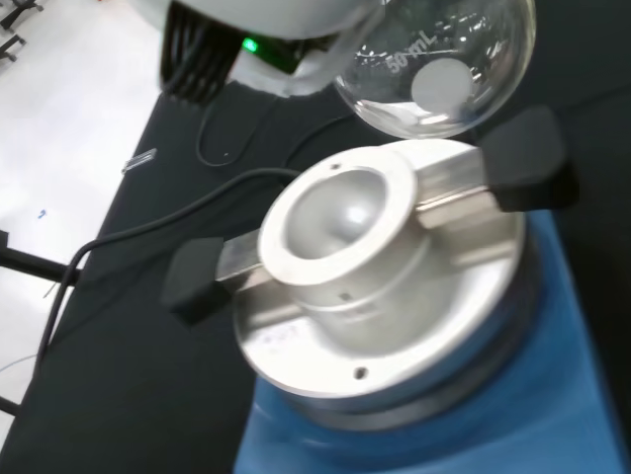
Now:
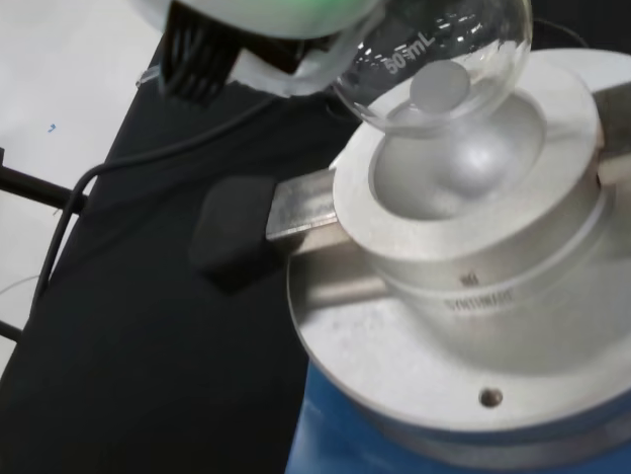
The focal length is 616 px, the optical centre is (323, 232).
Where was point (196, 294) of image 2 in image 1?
[176, 343]
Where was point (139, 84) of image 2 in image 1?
[124, 171]
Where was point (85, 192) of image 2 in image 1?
[79, 267]
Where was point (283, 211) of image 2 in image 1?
[228, 260]
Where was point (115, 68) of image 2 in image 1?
[103, 153]
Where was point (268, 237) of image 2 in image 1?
[218, 279]
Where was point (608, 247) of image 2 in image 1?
[436, 269]
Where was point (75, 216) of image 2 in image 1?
[70, 288]
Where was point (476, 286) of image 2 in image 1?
[352, 301]
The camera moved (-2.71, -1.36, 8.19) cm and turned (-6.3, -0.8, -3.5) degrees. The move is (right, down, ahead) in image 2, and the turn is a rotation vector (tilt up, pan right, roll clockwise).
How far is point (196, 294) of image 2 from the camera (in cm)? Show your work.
Same point in image 1: (176, 343)
Lens distortion: small
With the camera's turn undone = (176, 343) rotated by (6.3, 0.8, 3.5) degrees = (183, 265)
Disparity in y = 265 - 294 = -29 px
Pixels from centre = 265 - 232 = 33 px
Depth = (focal length * move down - pixels from centre * move ahead) / disparity = (616 * (-1.36) - 33 * 8.19) / (-29) = (-837.76 - 270.27) / (-29) = -1108.03 / (-29) = 38.2 cm
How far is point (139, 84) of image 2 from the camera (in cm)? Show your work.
Same point in image 1: (124, 171)
Lens distortion: small
With the camera's turn undone = (124, 171) rotated by (6.3, 0.8, 3.5) degrees = (136, 90)
Disparity in y = 90 - 84 = 6 px, too small to triangulate
Depth ~ 63.6 cm
